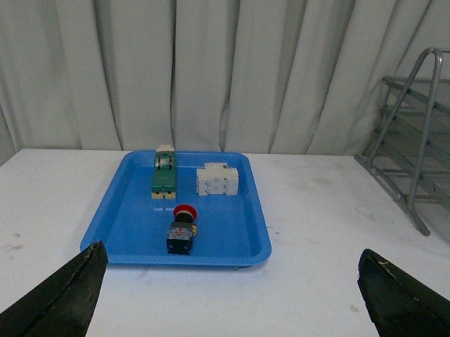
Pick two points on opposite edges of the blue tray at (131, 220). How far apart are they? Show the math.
Actual size ≈ 26.2 cm
Opposite edges: (99, 206), (261, 210)
Apparent size = √((261 − 99)² + (210 − 206)²) = 162 px
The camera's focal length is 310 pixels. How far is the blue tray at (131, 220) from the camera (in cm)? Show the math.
Distance from the camera = focal length × actual size ÷ apparent size = 310 × 26.2 ÷ 162 = 50.1 cm
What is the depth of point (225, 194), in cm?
60.2
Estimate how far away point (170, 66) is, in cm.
62.6
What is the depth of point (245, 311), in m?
0.38
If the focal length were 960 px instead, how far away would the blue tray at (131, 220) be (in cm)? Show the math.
Distance from the camera = focal length × actual size ÷ apparent size = 960 × 26.2 ÷ 162 = 155.3 cm
